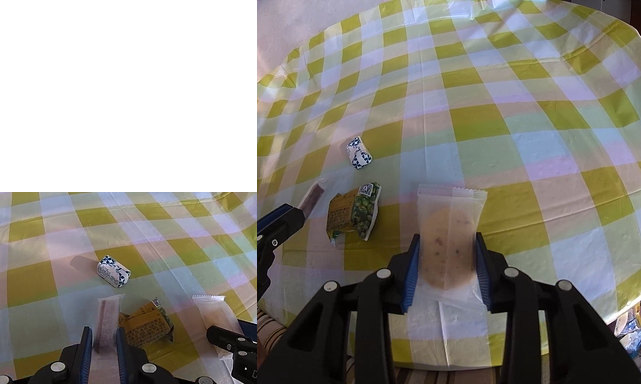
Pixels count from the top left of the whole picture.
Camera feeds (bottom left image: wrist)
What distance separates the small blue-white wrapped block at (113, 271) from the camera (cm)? Approximately 19.7 centimetres.
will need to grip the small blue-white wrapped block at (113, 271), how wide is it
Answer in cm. 2.5 centimetres or so.
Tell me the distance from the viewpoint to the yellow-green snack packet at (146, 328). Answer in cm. The yellow-green snack packet at (146, 328) sits about 15.1 centimetres away.
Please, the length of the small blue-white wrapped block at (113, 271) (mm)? Roughly 38 millimetres at its longest.
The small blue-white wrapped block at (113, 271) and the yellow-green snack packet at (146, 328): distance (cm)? Straight line: 7.4 centimetres.
